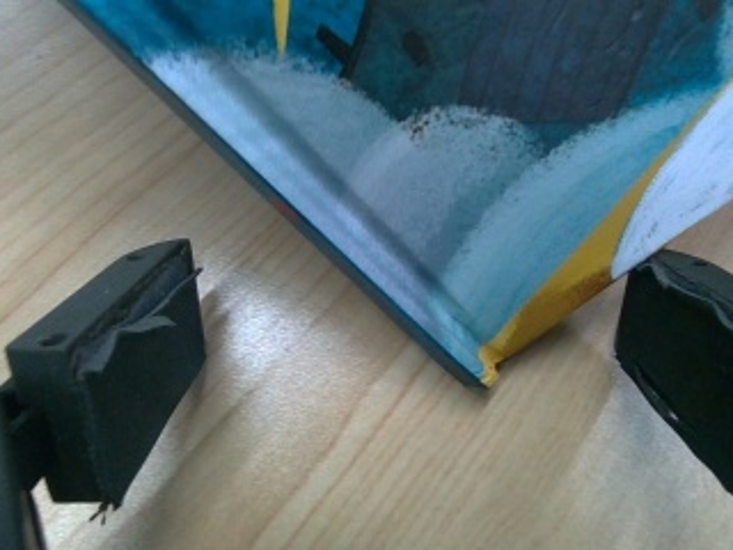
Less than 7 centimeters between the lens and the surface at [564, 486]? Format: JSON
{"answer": false}
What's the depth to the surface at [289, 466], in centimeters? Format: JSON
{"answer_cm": 9}
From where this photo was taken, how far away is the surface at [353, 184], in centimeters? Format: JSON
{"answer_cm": 9}
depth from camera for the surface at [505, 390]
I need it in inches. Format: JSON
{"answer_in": 4}
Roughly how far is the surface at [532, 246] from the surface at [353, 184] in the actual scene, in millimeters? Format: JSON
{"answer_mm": 34}
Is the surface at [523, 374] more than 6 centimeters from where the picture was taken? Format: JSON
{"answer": true}
